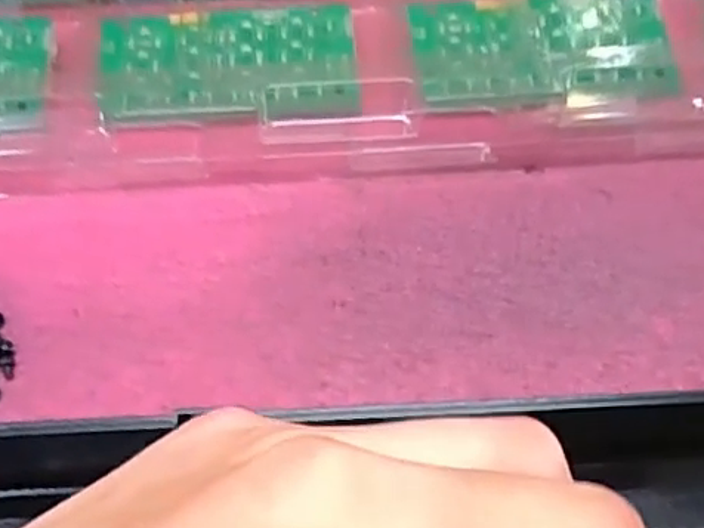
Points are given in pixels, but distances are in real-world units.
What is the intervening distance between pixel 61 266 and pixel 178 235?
0.128 feet

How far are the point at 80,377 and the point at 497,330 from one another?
0.128 metres

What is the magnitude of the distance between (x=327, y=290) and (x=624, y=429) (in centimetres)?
11.3

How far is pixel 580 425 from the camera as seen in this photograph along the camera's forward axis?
29.4 centimetres

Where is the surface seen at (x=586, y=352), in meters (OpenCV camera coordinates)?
(0.071, 0.027, 0.261)

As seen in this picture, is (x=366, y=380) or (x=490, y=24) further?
(x=490, y=24)

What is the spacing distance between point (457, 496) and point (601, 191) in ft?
0.649

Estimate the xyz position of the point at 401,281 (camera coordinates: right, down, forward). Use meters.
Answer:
(0.016, 0.006, 0.270)

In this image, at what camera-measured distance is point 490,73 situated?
0.312 metres

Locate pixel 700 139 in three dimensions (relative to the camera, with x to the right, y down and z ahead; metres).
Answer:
(0.121, -0.043, 0.305)

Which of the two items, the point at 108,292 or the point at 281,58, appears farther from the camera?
the point at 281,58

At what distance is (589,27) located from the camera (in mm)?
322

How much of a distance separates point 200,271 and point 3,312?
0.063 metres

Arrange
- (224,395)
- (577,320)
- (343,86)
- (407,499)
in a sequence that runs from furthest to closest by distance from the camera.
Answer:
(343,86) > (577,320) > (224,395) > (407,499)

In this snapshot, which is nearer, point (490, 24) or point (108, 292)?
point (108, 292)

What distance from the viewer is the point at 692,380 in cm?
25.7

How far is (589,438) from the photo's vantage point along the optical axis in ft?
0.964

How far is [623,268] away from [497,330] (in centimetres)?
5.0

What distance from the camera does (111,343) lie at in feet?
0.821

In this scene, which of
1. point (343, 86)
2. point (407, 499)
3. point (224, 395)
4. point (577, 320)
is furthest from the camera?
point (343, 86)

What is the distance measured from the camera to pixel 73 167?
0.283 m

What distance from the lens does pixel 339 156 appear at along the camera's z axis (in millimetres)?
290

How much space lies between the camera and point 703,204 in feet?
0.963
